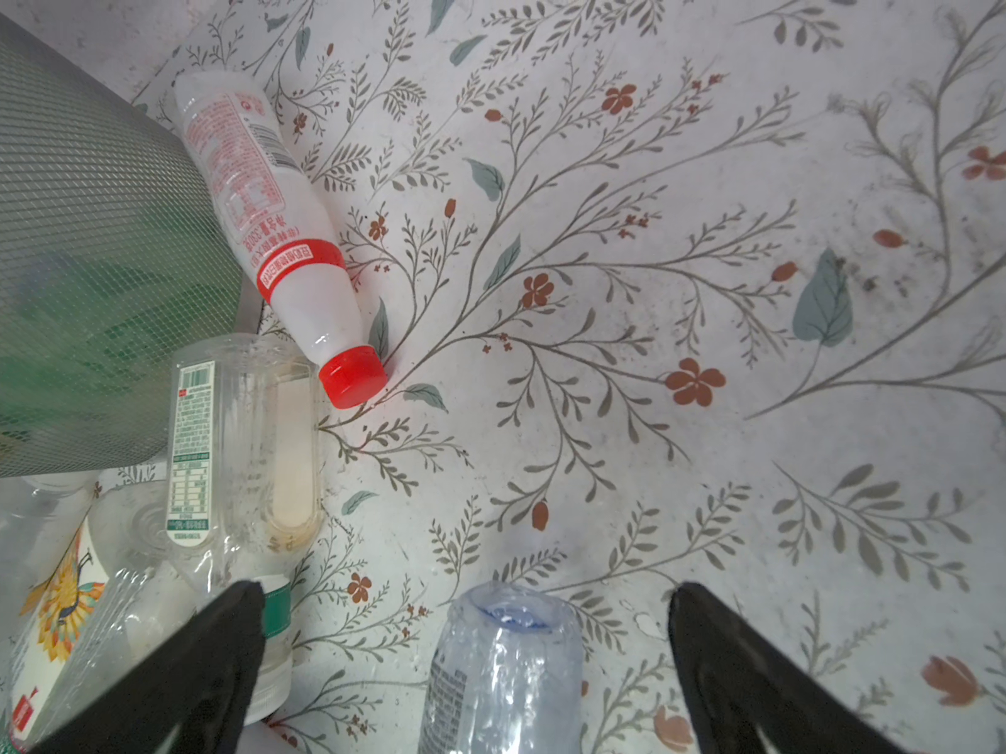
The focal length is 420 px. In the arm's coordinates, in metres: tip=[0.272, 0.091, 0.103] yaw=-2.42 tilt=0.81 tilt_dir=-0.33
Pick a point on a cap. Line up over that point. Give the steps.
Cap: at (354, 378)
Going straight down, the gripper lands at: (568, 542)
Error right in the image ≈ -0.092 m
Error up in the image ≈ 0.068 m
Image right, in the arm's axes = (cos(yaw), sin(yaw)) = (cos(-2.42), sin(-2.42)) = (-0.751, -0.661)
Image up, in the arm's axes = (-sin(yaw), cos(yaw)) = (0.661, -0.751)
Move = error right × image right + error up × image up = -0.092 × (-0.751, -0.661) + 0.068 × (0.661, -0.751) = (0.114, 0.010) m
New position = tip + move = (0.272, 0.091) + (0.114, 0.010) = (0.386, 0.101) m
Length of the move = √(0.114² + 0.010²) = 0.114 m
Lined up to begin with (within 0.02 m)? 0.114 ≥ 0.02, so no
